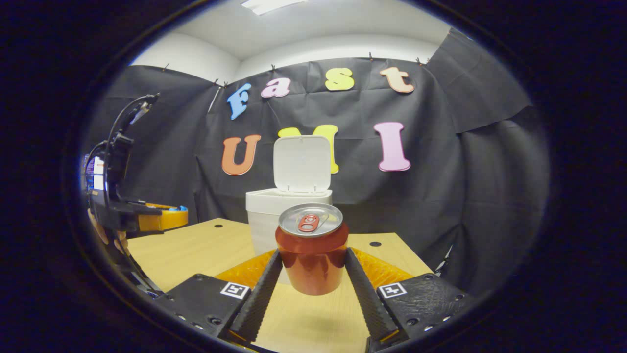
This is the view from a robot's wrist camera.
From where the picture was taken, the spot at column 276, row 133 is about 0.885 metres away.
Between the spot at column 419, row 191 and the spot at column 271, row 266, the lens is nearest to the spot at column 271, row 266.
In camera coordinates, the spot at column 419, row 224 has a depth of 0.659 metres.
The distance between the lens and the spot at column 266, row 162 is 0.885 metres.
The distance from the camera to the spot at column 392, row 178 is 0.699 metres.
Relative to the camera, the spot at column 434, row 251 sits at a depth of 0.611 metres.
